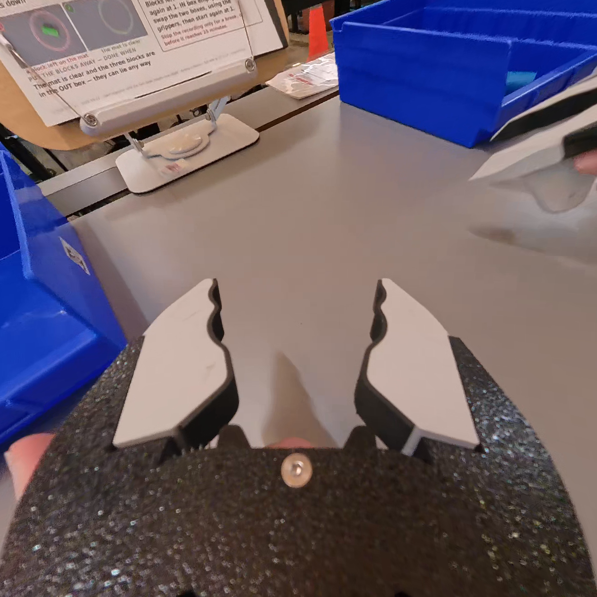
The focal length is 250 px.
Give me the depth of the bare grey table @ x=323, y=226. approximately 28.1 cm
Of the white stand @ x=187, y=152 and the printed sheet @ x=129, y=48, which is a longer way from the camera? the white stand
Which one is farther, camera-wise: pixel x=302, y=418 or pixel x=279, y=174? pixel x=279, y=174
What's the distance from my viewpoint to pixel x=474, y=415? approximately 6.3 cm
